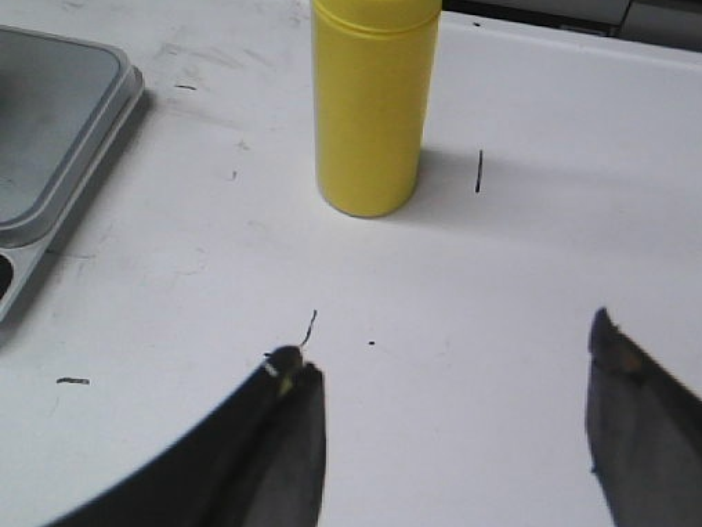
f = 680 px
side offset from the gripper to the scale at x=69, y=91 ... left: 22.0 cm
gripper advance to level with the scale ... 29.9 cm
